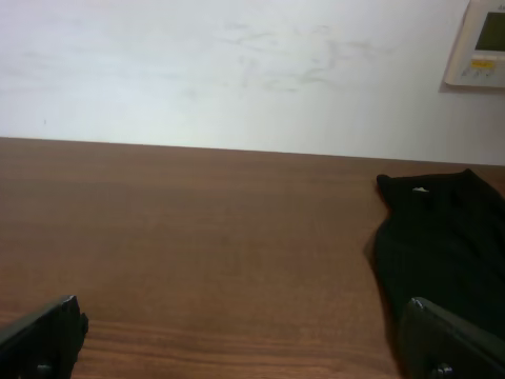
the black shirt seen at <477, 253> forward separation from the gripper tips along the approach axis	9.9 in
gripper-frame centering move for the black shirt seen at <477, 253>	10.5 in right, 6.1 in down
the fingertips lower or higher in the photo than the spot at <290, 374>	higher
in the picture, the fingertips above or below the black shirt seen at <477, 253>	below
